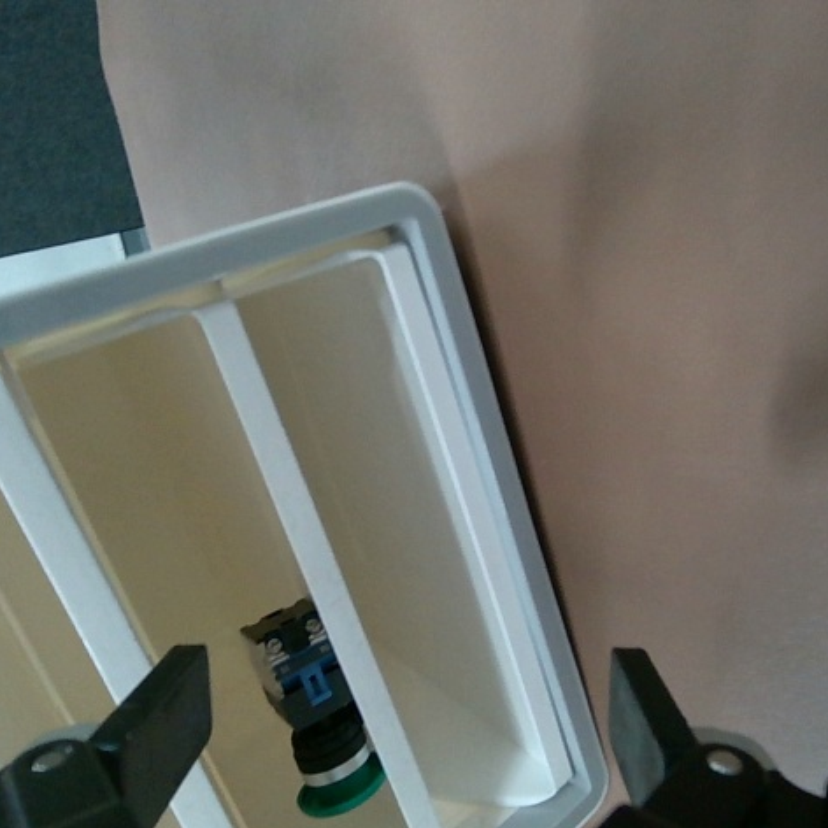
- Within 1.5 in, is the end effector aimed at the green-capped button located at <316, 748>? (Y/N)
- N
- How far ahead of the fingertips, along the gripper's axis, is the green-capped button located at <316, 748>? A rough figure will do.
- 11 cm from the fingertips.
